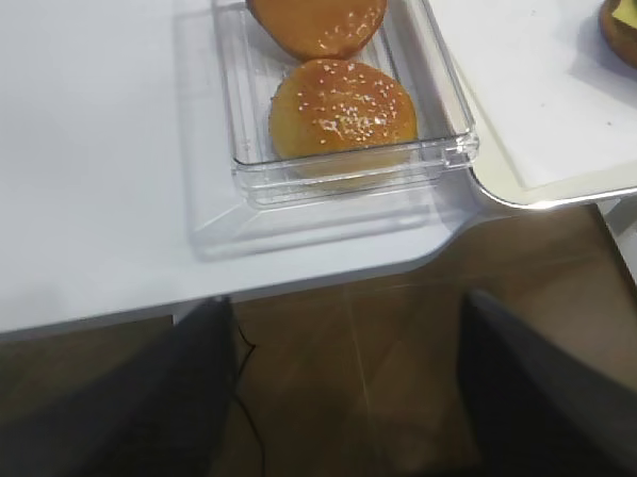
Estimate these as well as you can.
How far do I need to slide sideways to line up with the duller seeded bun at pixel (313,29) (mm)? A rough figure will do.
left by 17
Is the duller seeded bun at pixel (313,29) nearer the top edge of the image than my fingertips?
yes
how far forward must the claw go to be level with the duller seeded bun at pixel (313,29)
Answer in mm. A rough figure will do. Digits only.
271
